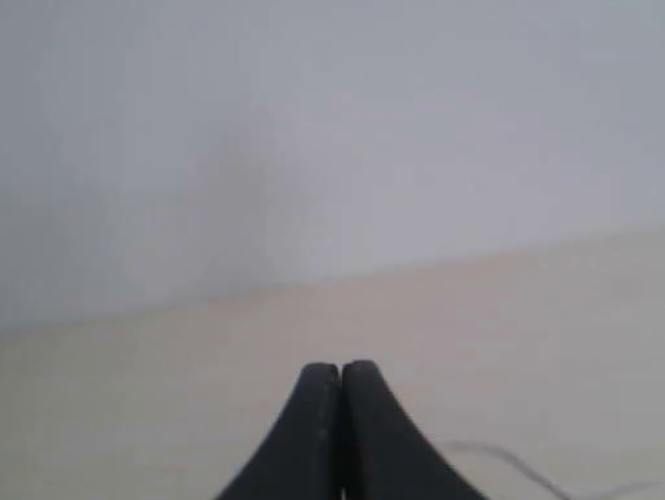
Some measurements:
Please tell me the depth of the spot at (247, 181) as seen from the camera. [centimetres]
61.8 cm

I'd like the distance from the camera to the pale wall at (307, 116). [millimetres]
590 mm

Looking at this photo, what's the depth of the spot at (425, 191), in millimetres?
621 mm

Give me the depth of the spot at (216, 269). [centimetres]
65.9 cm

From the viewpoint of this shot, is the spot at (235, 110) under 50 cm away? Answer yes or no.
no

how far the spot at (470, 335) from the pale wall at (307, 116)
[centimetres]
24.6 cm

